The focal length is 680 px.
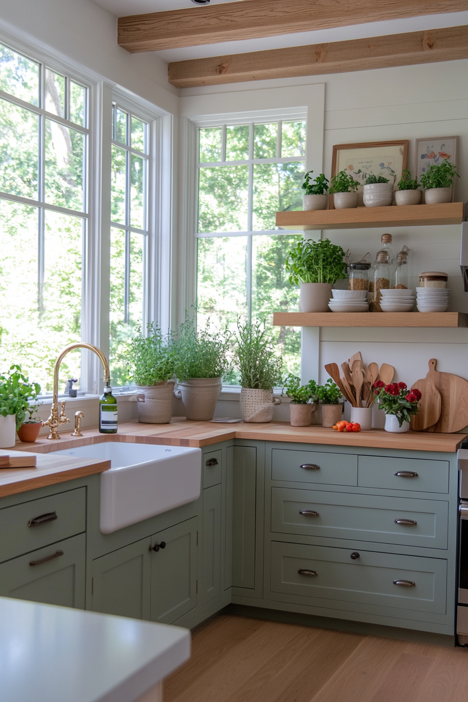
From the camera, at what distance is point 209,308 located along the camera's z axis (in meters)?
4.07

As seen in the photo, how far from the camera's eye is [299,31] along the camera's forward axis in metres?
3.15

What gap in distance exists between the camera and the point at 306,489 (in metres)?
3.17

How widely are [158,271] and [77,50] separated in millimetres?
1321

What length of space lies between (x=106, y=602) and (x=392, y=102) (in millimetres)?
2851

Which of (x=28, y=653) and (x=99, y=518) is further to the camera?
(x=99, y=518)

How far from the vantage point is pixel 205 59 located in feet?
12.6

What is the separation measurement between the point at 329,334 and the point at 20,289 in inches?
65.4

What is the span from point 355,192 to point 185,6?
1.24m

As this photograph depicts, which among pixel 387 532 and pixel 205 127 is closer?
pixel 387 532

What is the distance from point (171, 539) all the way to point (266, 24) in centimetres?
230

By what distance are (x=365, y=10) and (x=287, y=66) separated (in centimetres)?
77

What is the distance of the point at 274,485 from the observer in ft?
10.6

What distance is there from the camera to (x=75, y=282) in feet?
10.8

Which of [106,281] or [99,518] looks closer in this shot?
[99,518]

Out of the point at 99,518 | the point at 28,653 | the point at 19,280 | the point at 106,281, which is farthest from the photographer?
the point at 106,281

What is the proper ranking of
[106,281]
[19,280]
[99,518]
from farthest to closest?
1. [106,281]
2. [19,280]
3. [99,518]

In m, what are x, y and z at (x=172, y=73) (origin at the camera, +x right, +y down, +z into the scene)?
(-0.36, -1.60, 3.93)

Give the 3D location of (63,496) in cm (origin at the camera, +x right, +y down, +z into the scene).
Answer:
(-52, 45, 209)

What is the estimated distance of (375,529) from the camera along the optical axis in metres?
3.06

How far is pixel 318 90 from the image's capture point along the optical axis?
376cm

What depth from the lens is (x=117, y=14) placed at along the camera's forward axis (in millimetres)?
3371

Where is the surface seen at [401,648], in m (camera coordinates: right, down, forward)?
(0.73, 1.29, 2.95)
